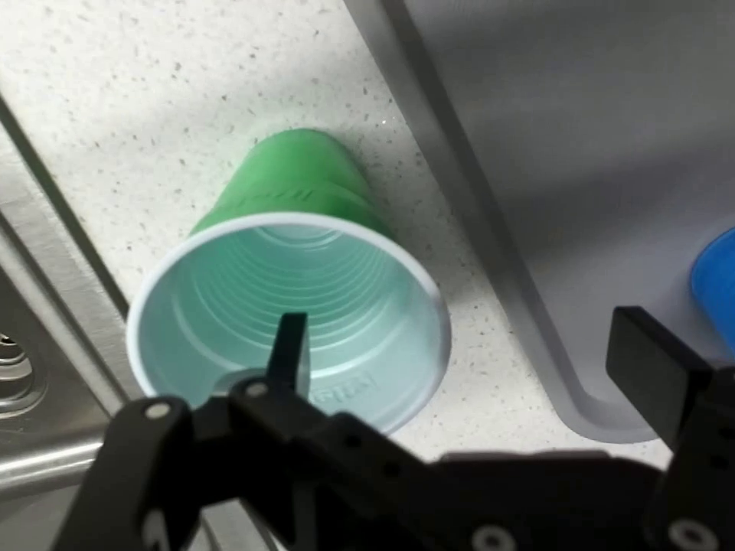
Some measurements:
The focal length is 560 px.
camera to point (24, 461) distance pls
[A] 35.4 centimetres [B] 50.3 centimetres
B
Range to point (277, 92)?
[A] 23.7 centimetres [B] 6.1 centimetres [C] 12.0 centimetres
A
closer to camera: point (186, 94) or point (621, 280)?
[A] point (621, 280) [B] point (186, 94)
B
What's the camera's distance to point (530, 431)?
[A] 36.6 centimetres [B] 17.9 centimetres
A
